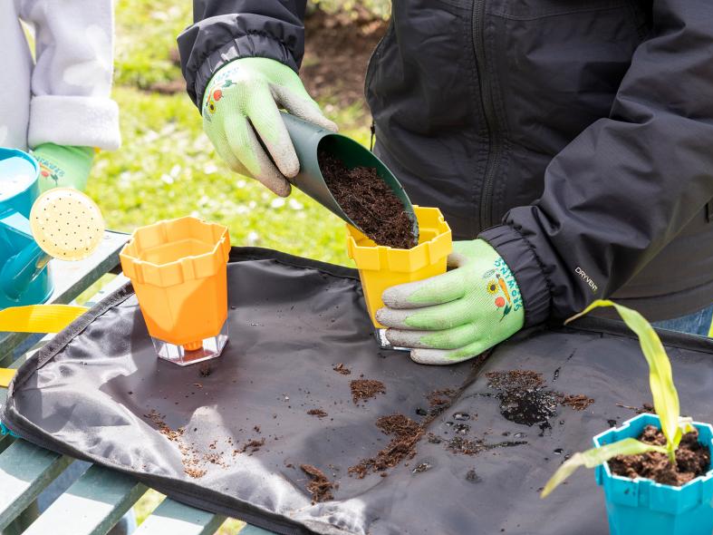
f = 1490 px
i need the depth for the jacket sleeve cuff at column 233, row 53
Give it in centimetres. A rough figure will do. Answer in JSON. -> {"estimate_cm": 143}
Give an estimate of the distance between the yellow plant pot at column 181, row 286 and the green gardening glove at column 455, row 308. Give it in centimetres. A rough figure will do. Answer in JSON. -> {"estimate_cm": 23}
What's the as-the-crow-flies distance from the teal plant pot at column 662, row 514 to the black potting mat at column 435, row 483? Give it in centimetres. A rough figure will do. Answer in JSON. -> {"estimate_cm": 20}
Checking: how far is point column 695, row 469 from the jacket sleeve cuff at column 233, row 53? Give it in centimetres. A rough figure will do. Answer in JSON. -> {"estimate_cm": 66}
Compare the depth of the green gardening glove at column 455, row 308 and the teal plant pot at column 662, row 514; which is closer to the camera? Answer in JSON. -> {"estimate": "teal plant pot"}
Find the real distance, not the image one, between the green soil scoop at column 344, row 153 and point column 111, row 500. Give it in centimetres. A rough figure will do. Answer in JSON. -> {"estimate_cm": 39}
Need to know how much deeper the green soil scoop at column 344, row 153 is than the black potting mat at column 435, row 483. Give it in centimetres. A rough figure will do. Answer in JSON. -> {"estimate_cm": 21}
